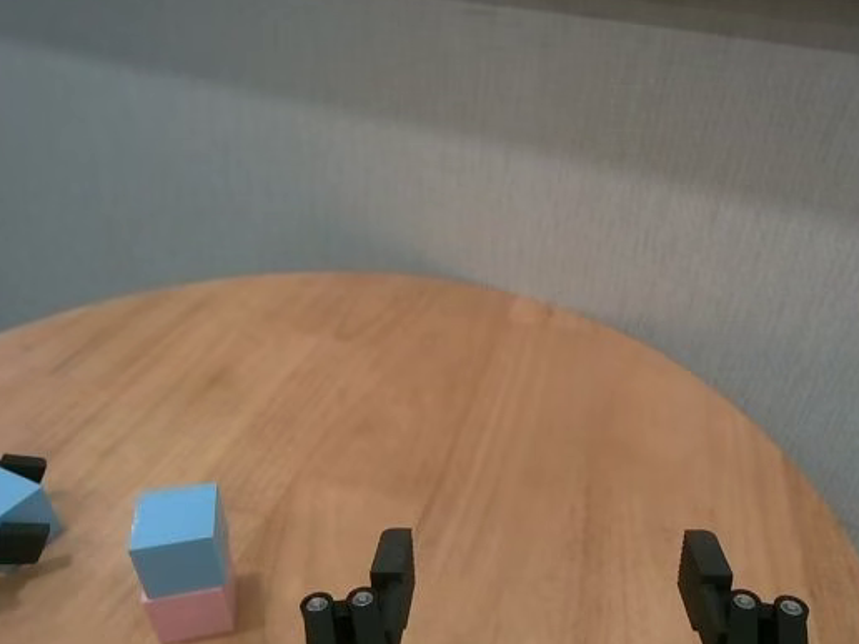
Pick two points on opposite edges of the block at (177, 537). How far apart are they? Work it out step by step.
Actual size: about 4.1 cm
Edges: (168, 489), (187, 591)
Size in pixels = sqrt((187 - 168)^2 + (591 - 489)^2) = 104 px
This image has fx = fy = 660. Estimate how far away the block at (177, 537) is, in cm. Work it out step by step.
Depth = focal length * actual size / size in pixels = 660 * 4.1 / 104 = 26.0 cm
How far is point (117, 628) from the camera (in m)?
0.28
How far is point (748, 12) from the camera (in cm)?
37.3
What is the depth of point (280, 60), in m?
0.53
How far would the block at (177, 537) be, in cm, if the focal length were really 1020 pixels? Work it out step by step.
Depth = focal length * actual size / size in pixels = 1020 * 4.1 / 104 = 40.2 cm
